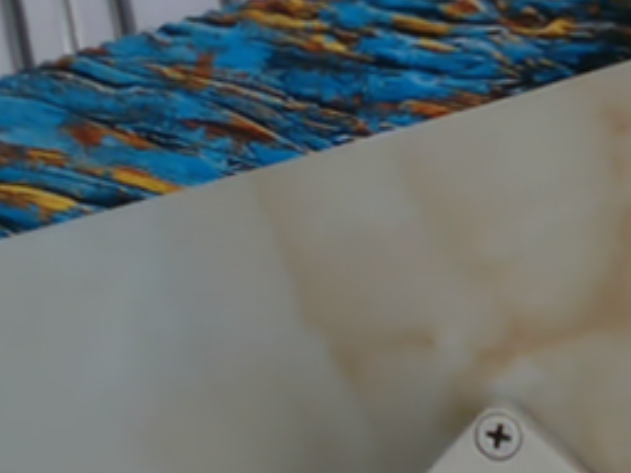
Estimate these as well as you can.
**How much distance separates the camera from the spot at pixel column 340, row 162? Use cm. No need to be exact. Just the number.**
39

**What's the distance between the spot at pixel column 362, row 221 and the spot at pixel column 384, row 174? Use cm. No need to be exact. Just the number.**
2

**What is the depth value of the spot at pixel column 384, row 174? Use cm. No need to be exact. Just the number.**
38

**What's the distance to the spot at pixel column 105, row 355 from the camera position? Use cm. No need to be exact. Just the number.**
39

